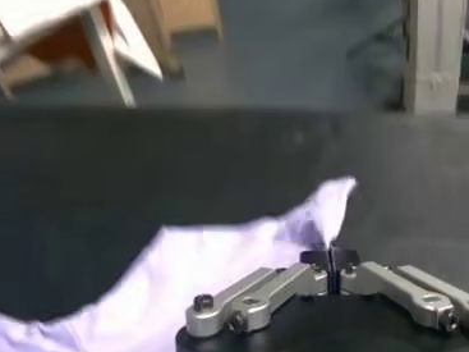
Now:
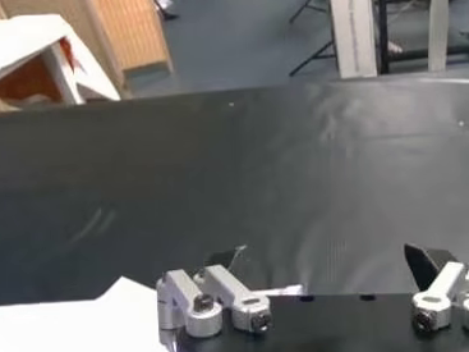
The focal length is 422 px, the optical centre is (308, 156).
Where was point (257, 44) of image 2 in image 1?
[314, 15]
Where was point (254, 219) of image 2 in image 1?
out of view
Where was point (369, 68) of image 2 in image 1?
[452, 67]
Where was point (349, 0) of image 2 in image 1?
out of view
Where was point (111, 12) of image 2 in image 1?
out of view
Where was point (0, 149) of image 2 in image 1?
out of view
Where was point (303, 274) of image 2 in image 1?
out of view
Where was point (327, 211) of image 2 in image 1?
out of view
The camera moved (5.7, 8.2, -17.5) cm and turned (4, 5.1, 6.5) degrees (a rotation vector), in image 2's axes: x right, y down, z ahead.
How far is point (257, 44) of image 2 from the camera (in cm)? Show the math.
In image 1: (314, 15)
Lens distortion: small
Corrected for the turn = (314, 15) rotated by (-4, -5.1, -6.5) degrees = (263, 49)
Parallax in x = 263 - 257 = 6 px, too small to triangulate
Estimated depth: about 304.6 cm
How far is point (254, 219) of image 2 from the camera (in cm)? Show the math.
In image 1: out of view, so can't triangulate
Estimated depth: about 37.4 cm
